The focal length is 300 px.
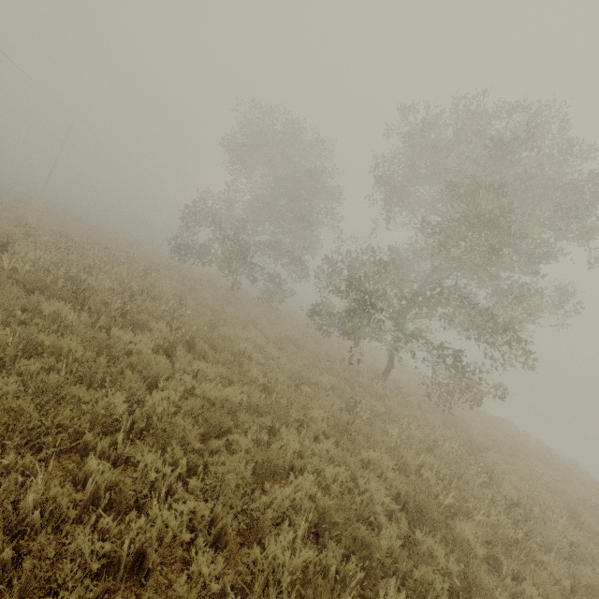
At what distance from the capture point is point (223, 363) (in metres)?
7.81

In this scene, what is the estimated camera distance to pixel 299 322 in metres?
25.1

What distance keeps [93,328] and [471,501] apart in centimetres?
831

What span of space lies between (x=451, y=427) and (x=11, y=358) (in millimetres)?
13629

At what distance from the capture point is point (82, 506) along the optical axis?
2.96 meters

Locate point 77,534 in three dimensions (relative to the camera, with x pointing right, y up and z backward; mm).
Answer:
(-1822, -1930, -2455)

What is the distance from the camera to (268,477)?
4.80 metres

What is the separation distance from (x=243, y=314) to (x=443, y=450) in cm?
1086

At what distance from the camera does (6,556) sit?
2.21 m

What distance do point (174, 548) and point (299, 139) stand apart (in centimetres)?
2428

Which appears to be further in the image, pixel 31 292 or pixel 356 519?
pixel 31 292

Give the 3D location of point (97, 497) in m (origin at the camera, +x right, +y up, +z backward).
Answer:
(-2.05, -2.01, -3.04)

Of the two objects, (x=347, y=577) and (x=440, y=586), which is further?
(x=440, y=586)

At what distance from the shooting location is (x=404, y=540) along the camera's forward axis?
15.0 feet

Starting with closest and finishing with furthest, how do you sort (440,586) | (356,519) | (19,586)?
(19,586)
(440,586)
(356,519)

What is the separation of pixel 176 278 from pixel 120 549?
56.3 feet

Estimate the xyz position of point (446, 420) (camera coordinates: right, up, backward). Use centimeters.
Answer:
(606, -499, -1232)

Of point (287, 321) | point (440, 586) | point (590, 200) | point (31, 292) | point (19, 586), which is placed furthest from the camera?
point (287, 321)

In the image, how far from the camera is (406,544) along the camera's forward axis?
4539 mm

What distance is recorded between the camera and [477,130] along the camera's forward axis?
1284cm

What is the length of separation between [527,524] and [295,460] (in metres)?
4.96
